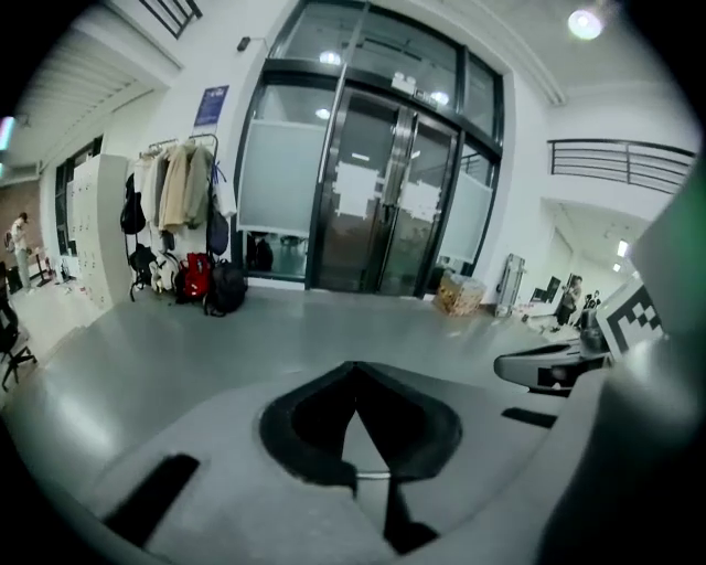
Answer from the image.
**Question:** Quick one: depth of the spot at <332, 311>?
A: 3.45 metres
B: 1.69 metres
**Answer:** B: 1.69 metres

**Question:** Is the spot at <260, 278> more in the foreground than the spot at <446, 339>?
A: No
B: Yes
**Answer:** A: No

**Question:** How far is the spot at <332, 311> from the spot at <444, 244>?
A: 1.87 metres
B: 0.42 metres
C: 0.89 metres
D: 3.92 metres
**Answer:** A: 1.87 metres

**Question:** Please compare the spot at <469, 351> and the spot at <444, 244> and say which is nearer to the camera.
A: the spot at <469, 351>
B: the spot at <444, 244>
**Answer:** A: the spot at <469, 351>

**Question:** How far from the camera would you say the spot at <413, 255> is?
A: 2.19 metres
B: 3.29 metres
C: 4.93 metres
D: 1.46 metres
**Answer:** A: 2.19 metres

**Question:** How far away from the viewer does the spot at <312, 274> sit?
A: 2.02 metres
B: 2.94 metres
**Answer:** A: 2.02 metres

